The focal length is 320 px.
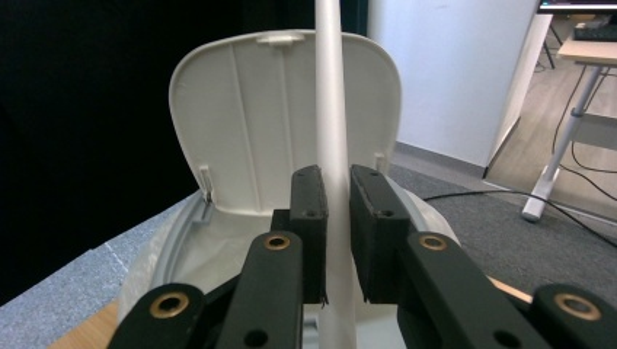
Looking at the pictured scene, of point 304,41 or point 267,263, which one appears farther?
point 304,41

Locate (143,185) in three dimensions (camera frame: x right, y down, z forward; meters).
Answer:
(-0.641, 0.044, 1.227)

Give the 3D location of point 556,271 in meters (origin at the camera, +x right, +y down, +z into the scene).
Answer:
(0.940, 0.367, 1.186)

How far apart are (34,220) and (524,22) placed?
191.2cm

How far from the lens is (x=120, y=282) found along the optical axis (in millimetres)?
1276

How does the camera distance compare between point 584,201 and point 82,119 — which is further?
point 584,201

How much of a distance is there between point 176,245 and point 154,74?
103.4 cm

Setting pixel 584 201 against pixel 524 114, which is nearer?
pixel 584 201

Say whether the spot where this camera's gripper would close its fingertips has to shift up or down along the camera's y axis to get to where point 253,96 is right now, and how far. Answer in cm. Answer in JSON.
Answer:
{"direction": "up", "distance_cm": 6.2}

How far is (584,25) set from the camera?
1.226 meters

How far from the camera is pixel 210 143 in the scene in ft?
0.802

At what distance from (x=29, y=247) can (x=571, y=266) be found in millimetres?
1928

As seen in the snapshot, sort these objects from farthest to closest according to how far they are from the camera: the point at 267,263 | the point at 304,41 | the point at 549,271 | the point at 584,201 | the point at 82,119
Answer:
the point at 584,201
the point at 549,271
the point at 82,119
the point at 304,41
the point at 267,263

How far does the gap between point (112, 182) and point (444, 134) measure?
61.75 inches

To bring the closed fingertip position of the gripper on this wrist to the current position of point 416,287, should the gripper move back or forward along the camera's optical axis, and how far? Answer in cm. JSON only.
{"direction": "back", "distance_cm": 4.8}

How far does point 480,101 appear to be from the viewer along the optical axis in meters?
1.499

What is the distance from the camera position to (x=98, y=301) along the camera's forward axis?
3.973 feet

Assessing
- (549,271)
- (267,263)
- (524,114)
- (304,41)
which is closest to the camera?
(267,263)

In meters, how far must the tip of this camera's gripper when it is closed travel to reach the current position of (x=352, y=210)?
0.017

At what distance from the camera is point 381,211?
7.9 cm

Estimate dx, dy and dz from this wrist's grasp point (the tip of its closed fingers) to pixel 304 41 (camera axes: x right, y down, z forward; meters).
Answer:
(-0.011, -0.093, 0.094)

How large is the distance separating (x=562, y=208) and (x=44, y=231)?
2084 mm

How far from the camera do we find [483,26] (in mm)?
1338

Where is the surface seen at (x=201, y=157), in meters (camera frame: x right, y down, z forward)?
(-0.084, -0.013, 0.250)

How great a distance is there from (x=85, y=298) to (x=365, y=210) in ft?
4.997

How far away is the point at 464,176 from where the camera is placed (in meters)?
1.696

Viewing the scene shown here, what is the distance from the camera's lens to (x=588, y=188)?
1567 mm
